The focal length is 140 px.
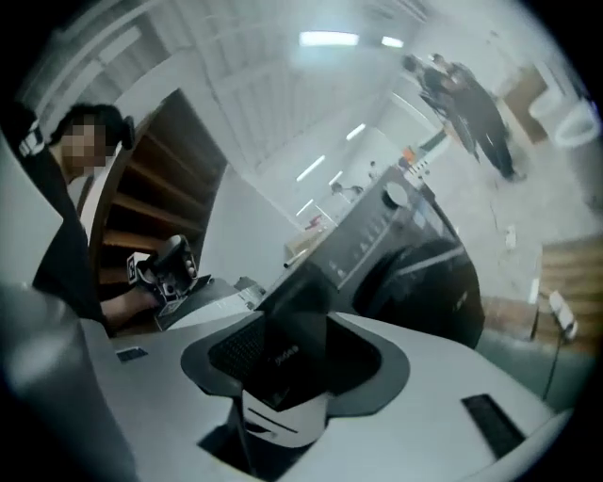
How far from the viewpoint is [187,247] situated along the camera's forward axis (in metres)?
0.27

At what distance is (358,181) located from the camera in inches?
213.96

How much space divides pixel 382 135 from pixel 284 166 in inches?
165.69

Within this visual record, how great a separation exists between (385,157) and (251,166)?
17.471ft

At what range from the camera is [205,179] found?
5.108 feet

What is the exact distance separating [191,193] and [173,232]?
0.51 meters

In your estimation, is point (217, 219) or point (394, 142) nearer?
point (217, 219)

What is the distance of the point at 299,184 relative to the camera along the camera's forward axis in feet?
13.05

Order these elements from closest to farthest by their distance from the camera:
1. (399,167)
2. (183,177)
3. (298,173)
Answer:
(183,177), (298,173), (399,167)

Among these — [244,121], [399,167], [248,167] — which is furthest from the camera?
[399,167]

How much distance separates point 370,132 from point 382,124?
1.995ft

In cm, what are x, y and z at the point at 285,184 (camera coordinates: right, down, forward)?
(-40.6, -144.0, 353.5)

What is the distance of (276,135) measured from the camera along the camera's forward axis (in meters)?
2.23

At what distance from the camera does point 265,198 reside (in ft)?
6.13

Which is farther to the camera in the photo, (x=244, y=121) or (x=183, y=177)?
(x=244, y=121)

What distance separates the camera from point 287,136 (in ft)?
8.19

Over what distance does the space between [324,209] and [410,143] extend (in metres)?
4.05

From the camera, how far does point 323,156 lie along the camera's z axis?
3.96 m

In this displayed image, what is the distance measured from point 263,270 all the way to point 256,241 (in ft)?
1.25

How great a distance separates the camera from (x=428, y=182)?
6.576ft

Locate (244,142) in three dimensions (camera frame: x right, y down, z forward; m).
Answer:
(-0.851, -1.471, 1.830)

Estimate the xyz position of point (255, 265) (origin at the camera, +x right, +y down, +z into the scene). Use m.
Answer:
(-0.563, 0.323, 1.722)

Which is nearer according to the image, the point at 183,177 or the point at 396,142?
the point at 183,177
